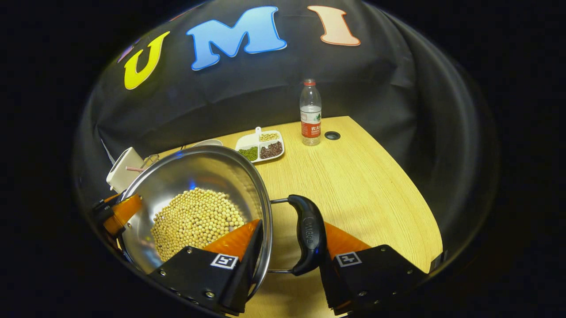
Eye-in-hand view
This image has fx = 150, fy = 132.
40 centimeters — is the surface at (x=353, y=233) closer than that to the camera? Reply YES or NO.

YES

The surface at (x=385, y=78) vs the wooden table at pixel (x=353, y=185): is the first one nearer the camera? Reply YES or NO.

NO

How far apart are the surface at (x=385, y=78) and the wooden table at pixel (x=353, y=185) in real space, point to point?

Around 557 millimeters.

